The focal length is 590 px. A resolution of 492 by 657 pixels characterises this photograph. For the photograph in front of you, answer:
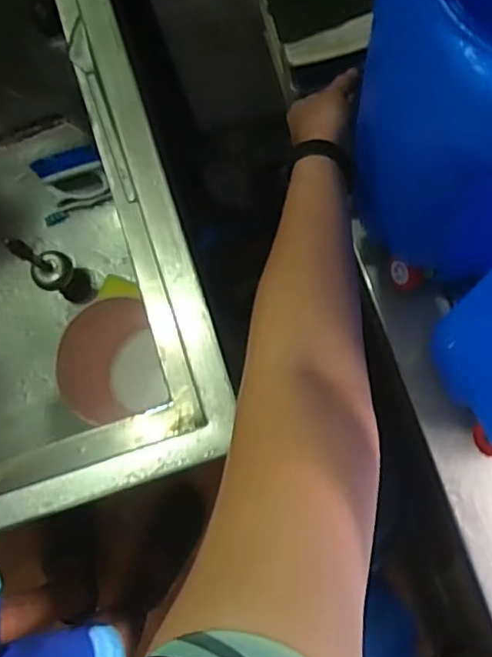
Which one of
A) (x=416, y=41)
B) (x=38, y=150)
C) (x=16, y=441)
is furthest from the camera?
(x=38, y=150)

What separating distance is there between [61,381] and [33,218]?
0.320 m

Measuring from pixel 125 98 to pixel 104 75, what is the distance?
31 millimetres

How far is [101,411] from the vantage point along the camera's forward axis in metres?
0.731

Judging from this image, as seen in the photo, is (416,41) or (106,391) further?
(106,391)

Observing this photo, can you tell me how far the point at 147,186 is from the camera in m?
0.443

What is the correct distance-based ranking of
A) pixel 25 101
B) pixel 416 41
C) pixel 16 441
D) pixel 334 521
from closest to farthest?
pixel 334 521, pixel 416 41, pixel 16 441, pixel 25 101

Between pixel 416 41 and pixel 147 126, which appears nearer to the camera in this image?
pixel 416 41

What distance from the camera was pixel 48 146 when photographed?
0.943 m

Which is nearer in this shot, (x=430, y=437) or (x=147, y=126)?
(x=147, y=126)

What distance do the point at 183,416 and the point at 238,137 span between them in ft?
2.207

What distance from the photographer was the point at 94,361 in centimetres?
70.7

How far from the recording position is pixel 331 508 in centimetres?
26.8

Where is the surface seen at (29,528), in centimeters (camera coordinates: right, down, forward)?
(-42.9, 39.8, 117.9)

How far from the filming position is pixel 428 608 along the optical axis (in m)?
1.161

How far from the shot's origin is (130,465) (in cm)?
41.0

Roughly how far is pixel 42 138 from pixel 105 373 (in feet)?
1.401

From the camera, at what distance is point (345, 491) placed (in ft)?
0.899

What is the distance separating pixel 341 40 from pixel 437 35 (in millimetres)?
270

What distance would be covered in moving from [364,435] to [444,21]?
0.683 feet

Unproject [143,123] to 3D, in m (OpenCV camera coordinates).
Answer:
(-0.076, -0.153, 0.452)

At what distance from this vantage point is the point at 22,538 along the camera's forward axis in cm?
116.9

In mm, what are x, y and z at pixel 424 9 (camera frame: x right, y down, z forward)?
(90, -160, 300)
